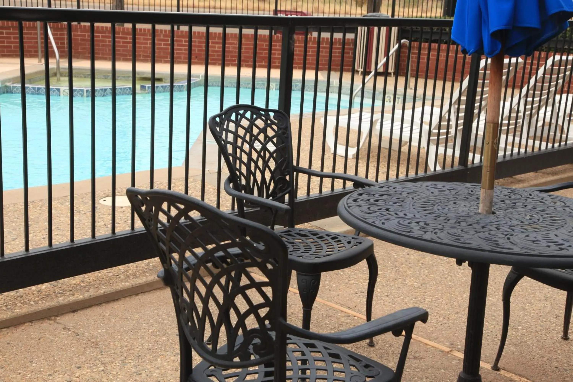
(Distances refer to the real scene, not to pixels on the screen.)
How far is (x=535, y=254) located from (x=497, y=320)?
1347 mm

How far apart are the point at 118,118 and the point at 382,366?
11.4 m

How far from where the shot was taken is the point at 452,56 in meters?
15.3

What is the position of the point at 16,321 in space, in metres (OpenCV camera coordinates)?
(-1.22, 0.59, 2.83)

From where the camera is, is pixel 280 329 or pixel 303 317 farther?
pixel 303 317

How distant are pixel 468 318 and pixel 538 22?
1.06 m

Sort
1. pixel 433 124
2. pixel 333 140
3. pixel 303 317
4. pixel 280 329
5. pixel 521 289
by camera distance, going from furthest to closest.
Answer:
pixel 333 140 > pixel 433 124 > pixel 521 289 > pixel 303 317 > pixel 280 329

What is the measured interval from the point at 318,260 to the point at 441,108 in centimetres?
320

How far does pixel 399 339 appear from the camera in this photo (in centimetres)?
283

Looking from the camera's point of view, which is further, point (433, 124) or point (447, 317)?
point (433, 124)

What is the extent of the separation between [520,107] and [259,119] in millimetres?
5688

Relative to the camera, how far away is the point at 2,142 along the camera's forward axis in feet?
34.6

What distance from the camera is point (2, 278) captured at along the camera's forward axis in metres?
2.84

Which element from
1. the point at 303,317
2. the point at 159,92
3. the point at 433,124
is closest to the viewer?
the point at 303,317

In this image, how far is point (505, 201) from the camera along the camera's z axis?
2.52 meters

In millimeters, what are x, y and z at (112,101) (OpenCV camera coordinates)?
(-853, -440, 3090)

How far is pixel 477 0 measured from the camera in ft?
6.73

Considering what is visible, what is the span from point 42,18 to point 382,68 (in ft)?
44.6

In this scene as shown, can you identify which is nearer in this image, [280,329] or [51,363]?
[280,329]

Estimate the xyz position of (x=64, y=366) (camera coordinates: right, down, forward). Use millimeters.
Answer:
(-885, 701, 2510)

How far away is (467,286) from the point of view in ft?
11.6

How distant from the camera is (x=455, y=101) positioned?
546cm

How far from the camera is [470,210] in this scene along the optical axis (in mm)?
2363
